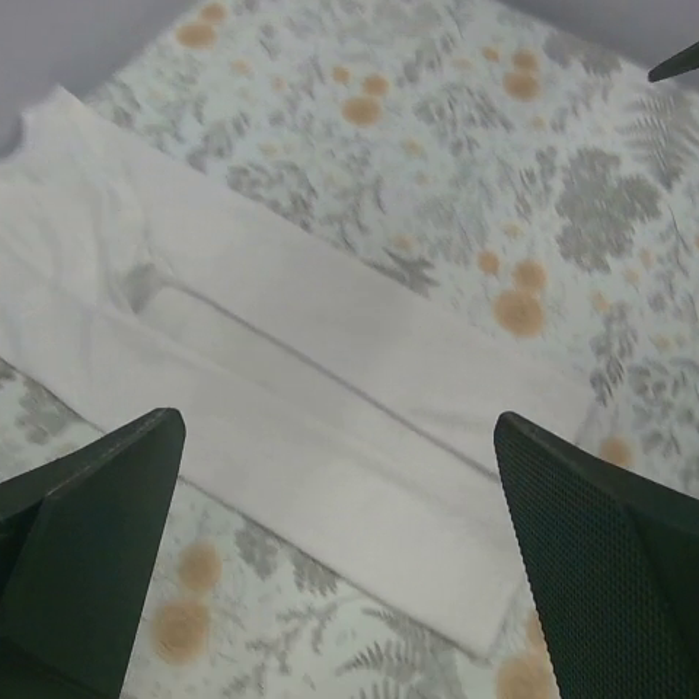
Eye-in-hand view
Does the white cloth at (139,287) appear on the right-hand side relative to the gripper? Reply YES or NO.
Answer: NO.
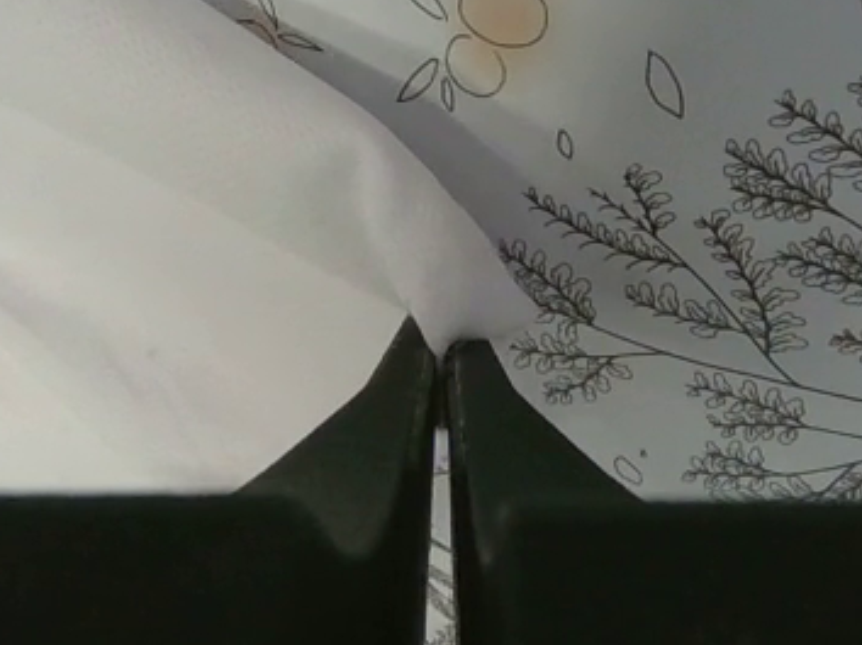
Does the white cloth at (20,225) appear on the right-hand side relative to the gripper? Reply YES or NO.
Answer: NO.
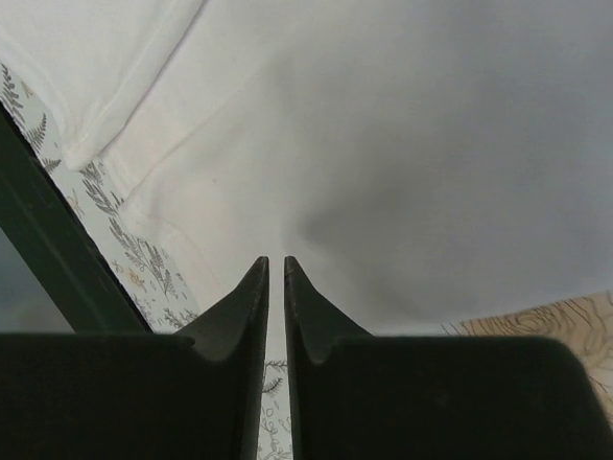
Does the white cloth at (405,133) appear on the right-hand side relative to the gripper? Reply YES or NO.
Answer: YES.
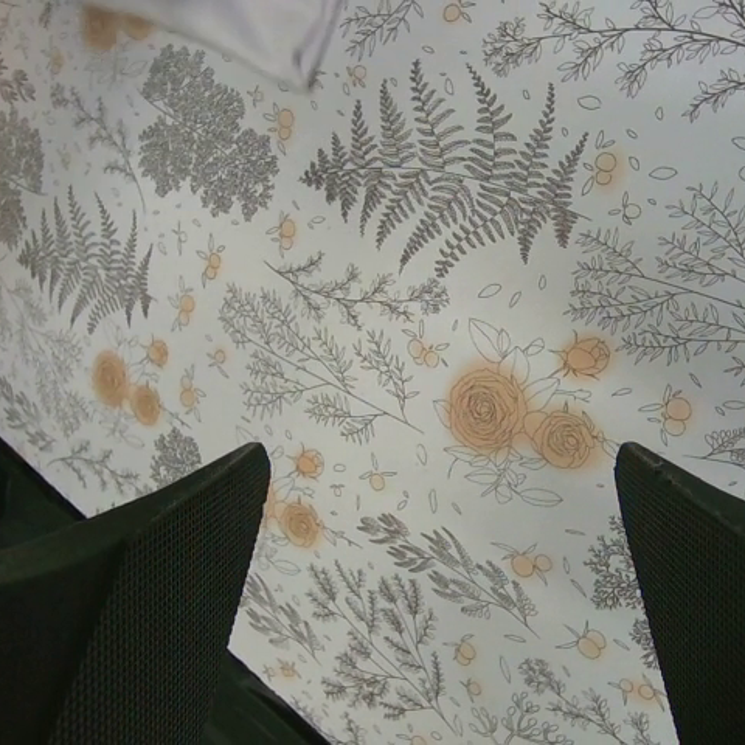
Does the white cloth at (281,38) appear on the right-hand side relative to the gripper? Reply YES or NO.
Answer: NO.
